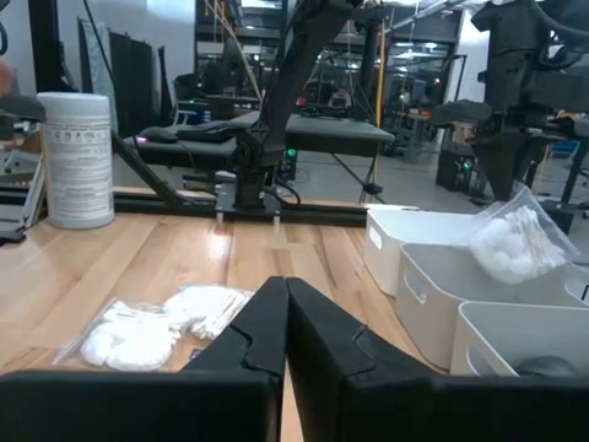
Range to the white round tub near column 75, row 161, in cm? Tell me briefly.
It's about 57.6 cm away.
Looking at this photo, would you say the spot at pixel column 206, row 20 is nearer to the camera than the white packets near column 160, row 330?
No
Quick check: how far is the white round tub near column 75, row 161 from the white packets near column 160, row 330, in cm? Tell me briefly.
They're about 36.3 cm apart.
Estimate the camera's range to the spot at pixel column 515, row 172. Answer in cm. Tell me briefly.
The depth is 47.7 cm.
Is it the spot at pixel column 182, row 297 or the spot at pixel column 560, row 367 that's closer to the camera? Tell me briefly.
The spot at pixel column 560, row 367 is in front.
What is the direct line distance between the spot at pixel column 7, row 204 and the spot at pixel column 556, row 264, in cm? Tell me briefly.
About 84.8 cm, straight-line.
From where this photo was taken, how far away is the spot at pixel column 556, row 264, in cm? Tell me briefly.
45.4 cm from the camera.
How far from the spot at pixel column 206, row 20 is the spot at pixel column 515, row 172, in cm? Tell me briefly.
Around 420.1 cm.
